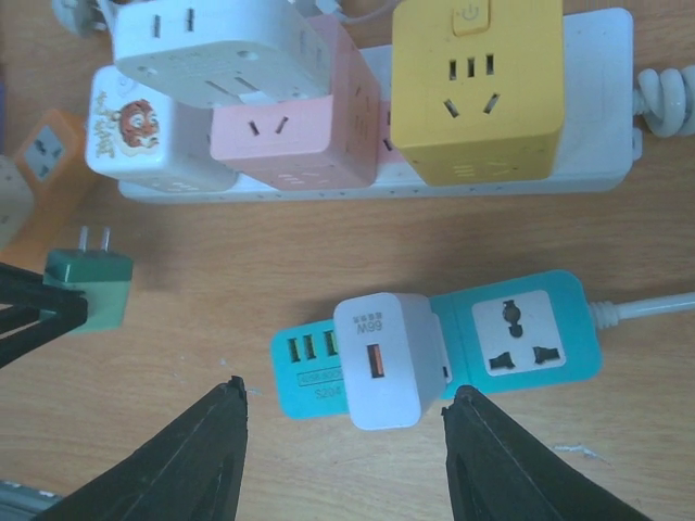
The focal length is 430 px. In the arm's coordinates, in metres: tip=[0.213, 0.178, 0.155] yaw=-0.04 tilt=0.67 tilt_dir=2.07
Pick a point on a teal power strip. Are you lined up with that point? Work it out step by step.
Teal power strip: at (532, 343)
Spot straight below the gripper: (417, 369)
Gap right in the image ≈ 0.040 m
Gap up in the image ≈ 0.007 m
Image right, in the arm's axes = (cos(yaw), sin(yaw)) = (cos(-0.04), sin(-0.04)) = (0.999, -0.040)
Image up, in the arm's axes = (-sin(yaw), cos(yaw)) = (0.040, 0.999)
Move = gap right × image right + gap up × image up = 0.040 × (0.999, -0.040) + 0.007 × (0.040, 0.999) = (0.040, 0.005) m
New position = tip + move = (0.213, 0.178) + (0.040, 0.005) = (0.253, 0.183) m
Distance to move = √(0.040² + 0.005²) = 0.040 m
Lined up (within 0.02 m)? 0.040 ≥ 0.02, so no
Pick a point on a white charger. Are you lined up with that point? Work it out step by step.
White charger: at (381, 358)
Spot straight below the gripper: (417, 369)
Gap right in the image ≈ -0.013 m
Gap up in the image ≈ 0.003 m
Image right, in the arm's axes = (cos(yaw), sin(yaw)) = (cos(-0.04), sin(-0.04)) = (0.999, -0.040)
Image up, in the arm's axes = (-sin(yaw), cos(yaw)) = (0.040, 0.999)
Move = gap right × image right + gap up × image up = -0.013 × (0.999, -0.040) + 0.003 × (0.040, 0.999) = (-0.013, 0.004) m
New position = tip + move = (0.213, 0.178) + (-0.013, 0.004) = (0.200, 0.182) m
Distance to move = √((-0.013)² + 0.004²) = 0.014 m
Lined up (within 0.02 m)? 0.014 < 0.02, so yes
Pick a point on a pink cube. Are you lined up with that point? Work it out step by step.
Pink cube: at (294, 142)
Spot straight below the gripper: (417, 369)
Gap right in the image ≈ -0.047 m
Gap up in the image ≈ 0.089 m
Image right, in the arm's axes = (cos(yaw), sin(yaw)) = (cos(-0.04), sin(-0.04)) = (0.999, -0.040)
Image up, in the arm's axes = (-sin(yaw), cos(yaw)) = (0.040, 0.999)
Move = gap right × image right + gap up × image up = -0.047 × (0.999, -0.040) + 0.089 × (0.040, 0.999) = (-0.043, 0.091) m
New position = tip + move = (0.213, 0.178) + (-0.043, 0.091) = (0.170, 0.269) m
Distance to move = √((-0.043)² + 0.091²) = 0.101 m
Lined up (within 0.02 m)? 0.101 ≥ 0.02, so no
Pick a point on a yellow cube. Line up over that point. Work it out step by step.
Yellow cube: at (478, 87)
Spot straight below the gripper: (417, 369)
Gap right in the image ≈ 0.025 m
Gap up in the image ≈ 0.099 m
Image right, in the arm's axes = (cos(yaw), sin(yaw)) = (cos(-0.04), sin(-0.04)) = (0.999, -0.040)
Image up, in the arm's axes = (-sin(yaw), cos(yaw)) = (0.040, 0.999)
Move = gap right × image right + gap up × image up = 0.025 × (0.999, -0.040) + 0.099 × (0.040, 0.999) = (0.029, 0.098) m
New position = tip + move = (0.213, 0.178) + (0.029, 0.098) = (0.242, 0.276) m
Distance to move = √(0.029² + 0.098²) = 0.102 m
Lined up to begin with (within 0.02 m)? 0.102 ≥ 0.02, so no
